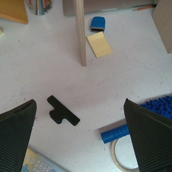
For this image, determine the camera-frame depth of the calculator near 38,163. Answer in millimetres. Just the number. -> 304
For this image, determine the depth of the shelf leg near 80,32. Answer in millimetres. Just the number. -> 271
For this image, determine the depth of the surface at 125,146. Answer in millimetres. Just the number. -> 325
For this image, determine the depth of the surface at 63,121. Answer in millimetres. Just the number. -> 350
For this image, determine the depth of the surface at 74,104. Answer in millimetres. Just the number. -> 364
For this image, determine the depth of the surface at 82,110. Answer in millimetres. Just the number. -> 358
